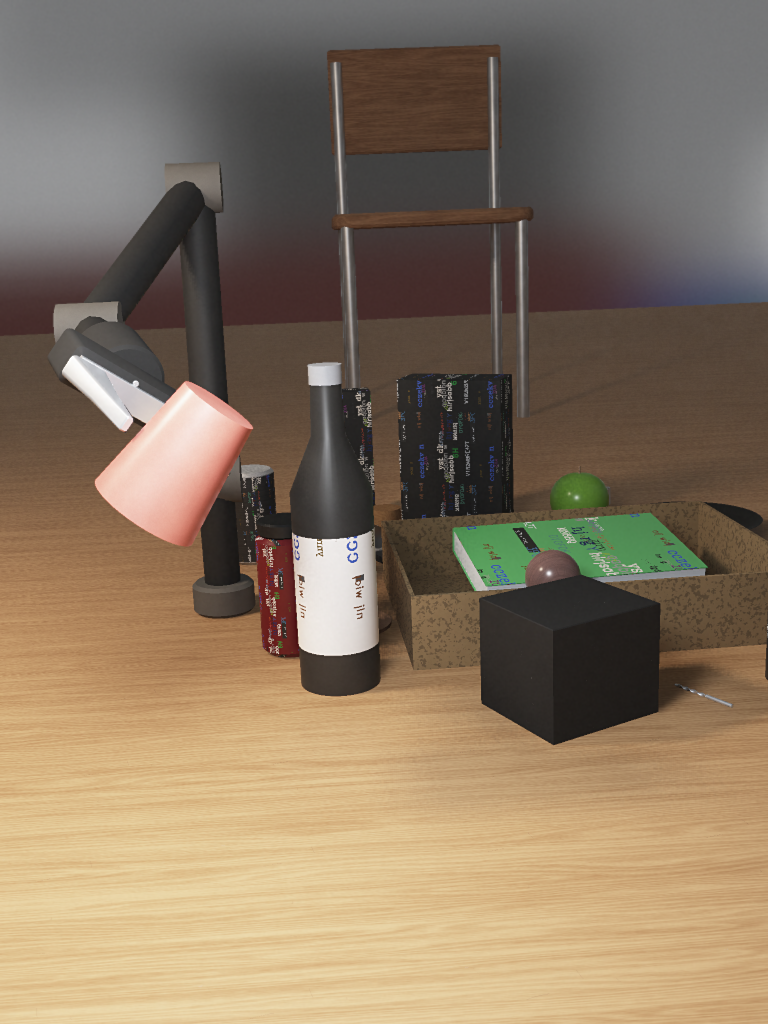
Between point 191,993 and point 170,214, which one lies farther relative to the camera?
point 170,214

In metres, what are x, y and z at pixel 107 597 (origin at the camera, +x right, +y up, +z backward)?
(-0.334, -0.103, -1.350)

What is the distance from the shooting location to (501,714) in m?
0.97

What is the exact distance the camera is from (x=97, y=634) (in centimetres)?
122.2

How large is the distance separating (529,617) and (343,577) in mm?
179

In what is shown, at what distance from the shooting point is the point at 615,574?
3.841 ft

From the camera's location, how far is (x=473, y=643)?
42.65 inches

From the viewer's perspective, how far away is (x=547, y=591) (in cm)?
98.6

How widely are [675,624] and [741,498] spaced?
0.67 metres

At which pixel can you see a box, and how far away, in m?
(455, 444), 1.509 m

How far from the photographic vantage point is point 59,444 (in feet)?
7.96

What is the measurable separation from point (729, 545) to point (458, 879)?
698 millimetres

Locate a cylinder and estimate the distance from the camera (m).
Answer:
[386, 513], 1.606 m

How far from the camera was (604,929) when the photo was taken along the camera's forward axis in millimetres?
672

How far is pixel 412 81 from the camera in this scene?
8.904 feet

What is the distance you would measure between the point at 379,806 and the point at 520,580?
0.39m

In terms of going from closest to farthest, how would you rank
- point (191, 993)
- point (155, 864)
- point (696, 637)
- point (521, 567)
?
point (191, 993)
point (155, 864)
point (696, 637)
point (521, 567)

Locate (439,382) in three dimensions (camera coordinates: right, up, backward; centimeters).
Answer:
(7.4, 17.3, -149.6)

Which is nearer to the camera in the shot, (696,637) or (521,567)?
(696,637)
